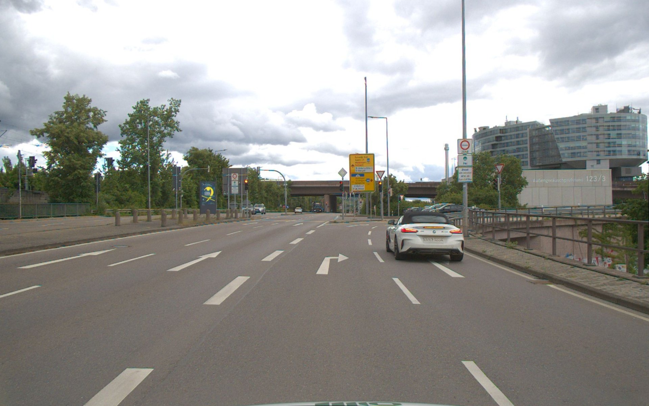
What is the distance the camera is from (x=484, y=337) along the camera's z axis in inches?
251

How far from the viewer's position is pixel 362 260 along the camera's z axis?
49.0ft

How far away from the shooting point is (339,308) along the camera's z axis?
8.00 metres

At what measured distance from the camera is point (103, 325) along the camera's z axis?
6655 millimetres

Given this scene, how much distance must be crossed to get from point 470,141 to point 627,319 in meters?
15.3

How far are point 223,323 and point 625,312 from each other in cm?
578

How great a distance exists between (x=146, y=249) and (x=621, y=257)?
152ft

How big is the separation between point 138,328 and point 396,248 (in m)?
9.82

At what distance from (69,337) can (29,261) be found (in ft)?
27.8

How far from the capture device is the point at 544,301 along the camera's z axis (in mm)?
8880

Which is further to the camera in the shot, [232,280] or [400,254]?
[400,254]

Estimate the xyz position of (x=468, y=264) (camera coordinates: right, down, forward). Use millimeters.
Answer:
(3615, 1613, 14199)

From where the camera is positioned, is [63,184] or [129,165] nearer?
[63,184]

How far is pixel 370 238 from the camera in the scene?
24486mm

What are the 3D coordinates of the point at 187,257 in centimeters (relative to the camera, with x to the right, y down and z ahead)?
(-383, 150, 1471)

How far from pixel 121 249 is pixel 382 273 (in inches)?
342

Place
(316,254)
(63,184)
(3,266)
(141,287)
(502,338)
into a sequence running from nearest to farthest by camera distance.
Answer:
(502,338), (141,287), (3,266), (316,254), (63,184)

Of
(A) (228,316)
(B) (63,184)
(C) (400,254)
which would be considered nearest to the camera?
(A) (228,316)

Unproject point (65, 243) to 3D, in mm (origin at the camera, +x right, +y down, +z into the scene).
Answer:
(-8358, 1316, 17249)

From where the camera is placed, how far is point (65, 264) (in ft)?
41.9

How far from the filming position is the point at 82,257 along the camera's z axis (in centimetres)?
1434

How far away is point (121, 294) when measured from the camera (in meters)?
8.91

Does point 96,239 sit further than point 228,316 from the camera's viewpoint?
Yes
